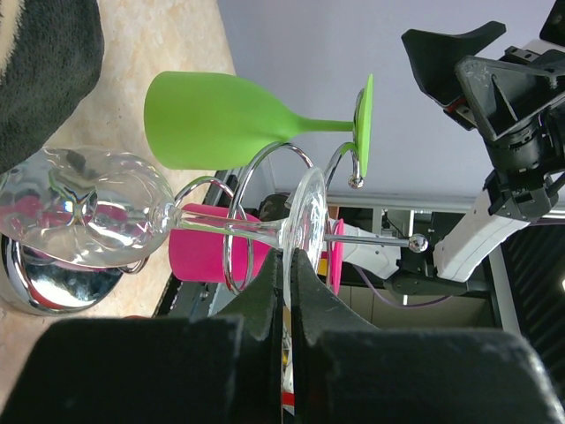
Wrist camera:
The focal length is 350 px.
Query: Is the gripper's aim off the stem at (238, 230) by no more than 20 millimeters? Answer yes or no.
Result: no
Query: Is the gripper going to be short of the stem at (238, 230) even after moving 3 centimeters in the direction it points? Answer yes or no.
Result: yes
